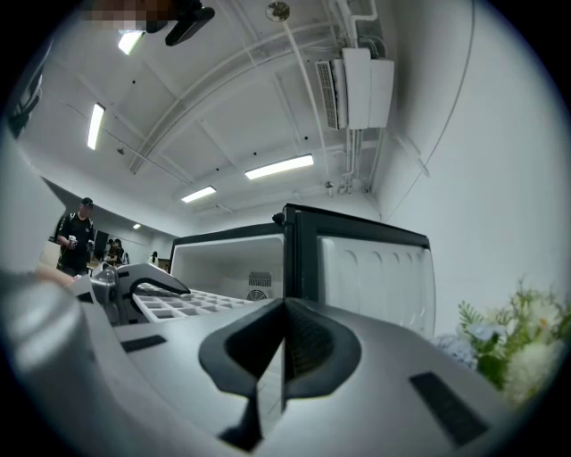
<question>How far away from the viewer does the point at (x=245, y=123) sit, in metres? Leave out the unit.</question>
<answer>1.92</answer>
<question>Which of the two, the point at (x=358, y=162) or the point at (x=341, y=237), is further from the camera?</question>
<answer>point at (x=358, y=162)</answer>
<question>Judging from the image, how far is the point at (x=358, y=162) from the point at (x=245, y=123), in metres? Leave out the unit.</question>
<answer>2.18</answer>
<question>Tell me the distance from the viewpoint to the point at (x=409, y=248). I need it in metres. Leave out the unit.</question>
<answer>0.23</answer>
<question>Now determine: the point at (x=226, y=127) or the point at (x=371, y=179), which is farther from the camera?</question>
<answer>point at (x=371, y=179)</answer>
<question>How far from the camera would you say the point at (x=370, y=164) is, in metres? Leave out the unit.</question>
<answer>2.43</answer>
